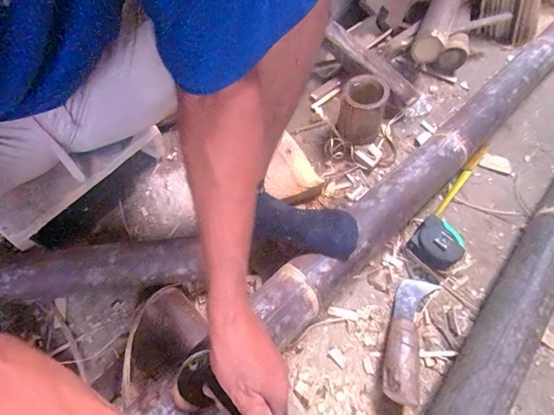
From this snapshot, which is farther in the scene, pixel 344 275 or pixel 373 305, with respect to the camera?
pixel 373 305

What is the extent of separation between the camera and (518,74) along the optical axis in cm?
74.8

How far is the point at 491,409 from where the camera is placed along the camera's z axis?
0.406 metres

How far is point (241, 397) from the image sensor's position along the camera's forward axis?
0.303m

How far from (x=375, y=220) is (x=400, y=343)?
18.0 cm

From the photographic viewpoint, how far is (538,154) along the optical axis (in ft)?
2.413

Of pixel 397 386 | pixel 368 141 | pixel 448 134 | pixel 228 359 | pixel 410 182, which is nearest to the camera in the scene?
pixel 228 359

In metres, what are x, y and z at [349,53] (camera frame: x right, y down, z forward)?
(0.162, -0.347, 0.745)

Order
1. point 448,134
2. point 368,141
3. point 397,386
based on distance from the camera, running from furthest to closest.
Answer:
point 368,141 > point 448,134 > point 397,386

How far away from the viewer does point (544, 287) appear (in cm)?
48.7

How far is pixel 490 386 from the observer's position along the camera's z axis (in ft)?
1.383

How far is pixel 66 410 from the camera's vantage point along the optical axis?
239 millimetres

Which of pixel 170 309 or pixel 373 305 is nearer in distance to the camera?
pixel 170 309

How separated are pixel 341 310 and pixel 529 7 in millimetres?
916

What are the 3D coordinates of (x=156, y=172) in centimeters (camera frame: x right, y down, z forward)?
(-23.6, -6.8, 63.3)

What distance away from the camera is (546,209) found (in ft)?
1.918

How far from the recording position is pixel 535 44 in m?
0.790

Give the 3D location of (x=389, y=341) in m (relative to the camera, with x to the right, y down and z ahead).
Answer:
(0.165, 0.198, 0.489)

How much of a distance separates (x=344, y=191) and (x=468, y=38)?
21.11 inches

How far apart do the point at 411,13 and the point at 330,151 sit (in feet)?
1.564

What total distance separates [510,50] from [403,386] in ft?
2.997

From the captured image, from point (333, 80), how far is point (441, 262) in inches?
18.48

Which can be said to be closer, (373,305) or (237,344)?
(237,344)
